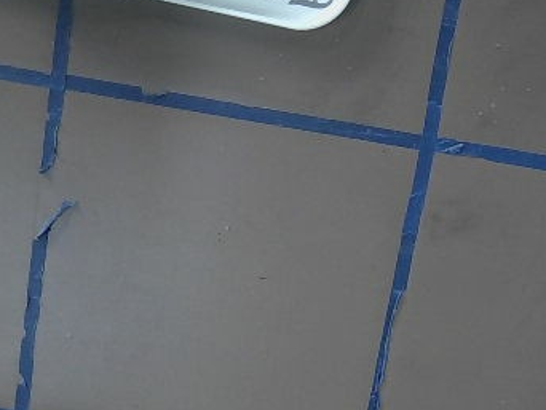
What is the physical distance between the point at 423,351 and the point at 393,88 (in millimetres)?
181

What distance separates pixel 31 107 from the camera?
0.500 meters

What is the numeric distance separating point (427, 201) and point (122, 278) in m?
0.211

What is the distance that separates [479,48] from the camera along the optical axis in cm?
46.3

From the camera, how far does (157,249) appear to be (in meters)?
0.505

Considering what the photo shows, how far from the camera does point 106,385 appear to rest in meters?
0.527

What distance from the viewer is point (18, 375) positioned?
0.533m

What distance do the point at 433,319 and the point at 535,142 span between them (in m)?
0.138

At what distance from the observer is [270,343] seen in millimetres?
511

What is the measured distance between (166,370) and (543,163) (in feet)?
0.959

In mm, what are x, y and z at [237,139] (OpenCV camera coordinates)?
(-23, -43, 490)

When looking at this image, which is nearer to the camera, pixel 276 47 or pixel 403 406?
pixel 276 47

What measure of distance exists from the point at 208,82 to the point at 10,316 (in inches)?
8.29

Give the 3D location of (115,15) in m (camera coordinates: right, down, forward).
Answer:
(-0.100, -0.122, 0.487)

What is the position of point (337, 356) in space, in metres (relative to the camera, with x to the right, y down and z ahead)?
(0.045, 0.105, 0.508)

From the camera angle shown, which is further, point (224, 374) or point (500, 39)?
point (224, 374)

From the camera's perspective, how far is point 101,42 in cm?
49.0

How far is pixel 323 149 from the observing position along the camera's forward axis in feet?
1.592

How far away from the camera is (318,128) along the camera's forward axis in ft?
1.586

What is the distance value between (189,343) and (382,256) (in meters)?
0.146

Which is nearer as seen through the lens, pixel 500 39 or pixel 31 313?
pixel 500 39
